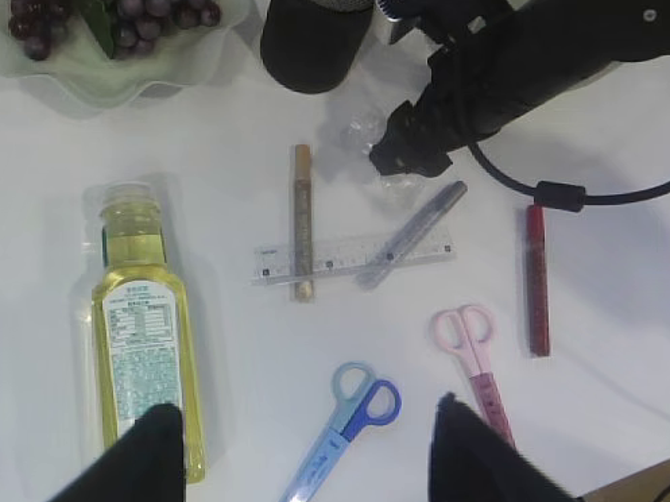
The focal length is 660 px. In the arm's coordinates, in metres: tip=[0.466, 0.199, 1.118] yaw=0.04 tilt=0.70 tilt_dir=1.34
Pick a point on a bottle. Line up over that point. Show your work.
Bottle: pixel (140, 338)
Where the gripper would land: (186, 470)
Error right in the picture ≈ -0.036 m
Error up in the picture ≈ 0.076 m
Picture right, in the arm's axes = (cos(yaw), sin(yaw)) = (cos(0.04), sin(0.04)) = (0.999, 0.040)
Picture up, in the arm's axes = (-sin(yaw), cos(yaw)) = (-0.040, 0.999)
Move = error right × picture right + error up × picture up = -0.036 × (0.999, 0.040) + 0.076 × (-0.040, 0.999) = (-0.039, 0.074) m
Goal = tip + move = (0.466, 0.199) + (-0.039, 0.074) = (0.427, 0.273) m
Length of the move = √((-0.039)² + 0.074²) = 0.084 m
Lined up before the move (within 0.02 m)? 0.084 ≥ 0.02, so no
